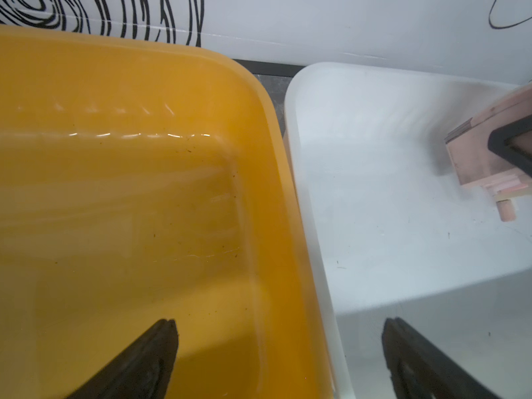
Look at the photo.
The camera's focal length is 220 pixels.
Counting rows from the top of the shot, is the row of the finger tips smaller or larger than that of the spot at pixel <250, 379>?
The row number is smaller for the finger tips.
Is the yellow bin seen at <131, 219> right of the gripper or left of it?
Left, I think.
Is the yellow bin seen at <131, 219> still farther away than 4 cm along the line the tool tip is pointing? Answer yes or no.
yes
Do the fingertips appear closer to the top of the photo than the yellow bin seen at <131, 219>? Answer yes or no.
No.
